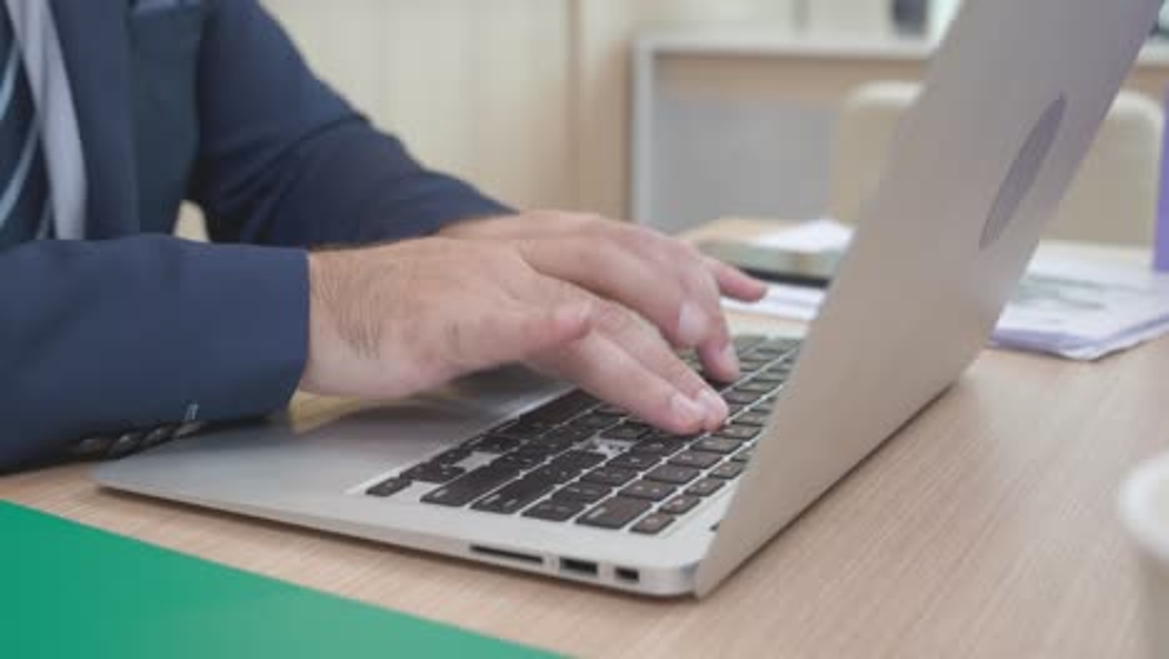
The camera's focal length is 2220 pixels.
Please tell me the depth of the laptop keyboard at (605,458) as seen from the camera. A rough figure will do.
The laptop keyboard at (605,458) sits about 87 cm away.
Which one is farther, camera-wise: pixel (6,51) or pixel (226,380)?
That would be pixel (6,51).
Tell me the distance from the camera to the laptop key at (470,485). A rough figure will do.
Estimated at 85 cm.
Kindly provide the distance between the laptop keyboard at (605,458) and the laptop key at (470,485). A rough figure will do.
Estimated: 6 cm.
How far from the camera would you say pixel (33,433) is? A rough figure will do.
Its depth is about 90 cm.
